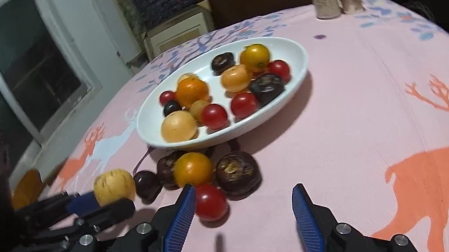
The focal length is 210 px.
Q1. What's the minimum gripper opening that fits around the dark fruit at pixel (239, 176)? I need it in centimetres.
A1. 3.6 cm or so.

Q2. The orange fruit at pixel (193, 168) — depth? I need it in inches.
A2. Looks like 6.8 in.

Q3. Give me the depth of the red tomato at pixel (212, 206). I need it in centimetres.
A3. The red tomato at pixel (212, 206) sits about 14.9 cm away.

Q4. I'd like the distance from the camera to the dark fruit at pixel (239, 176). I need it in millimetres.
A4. The camera is 164 mm from the dark fruit at pixel (239, 176).

